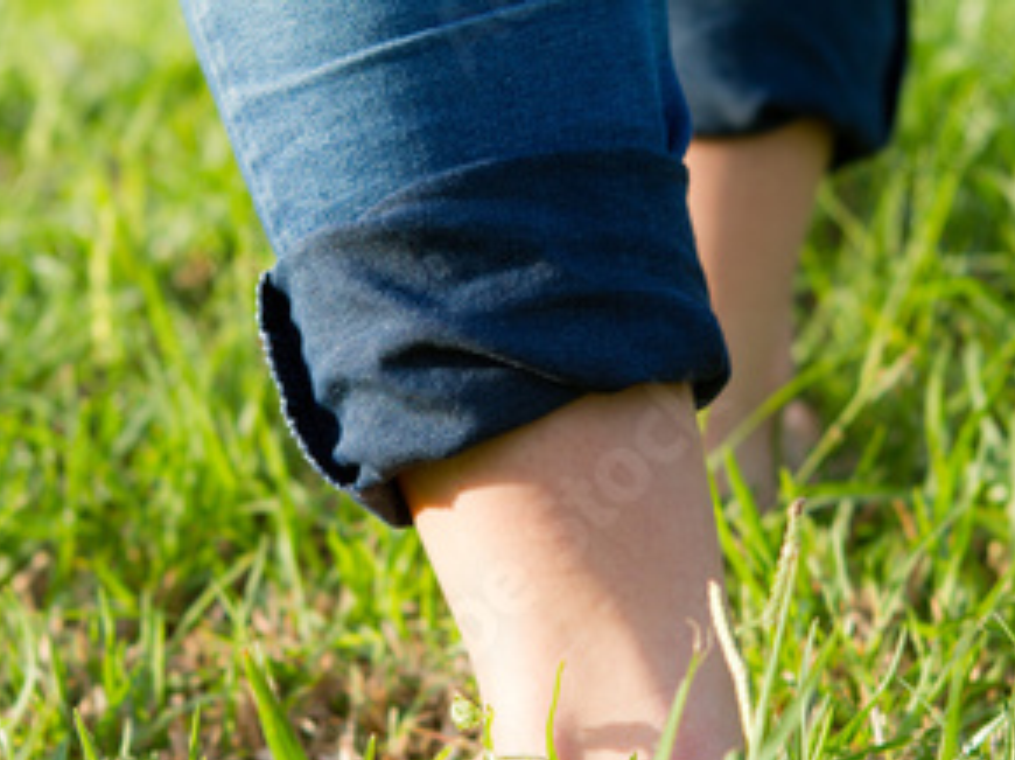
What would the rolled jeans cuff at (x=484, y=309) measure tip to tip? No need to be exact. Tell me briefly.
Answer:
It comes to about 15 cm.
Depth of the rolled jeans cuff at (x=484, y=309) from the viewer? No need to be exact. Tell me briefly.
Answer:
79 cm from the camera.
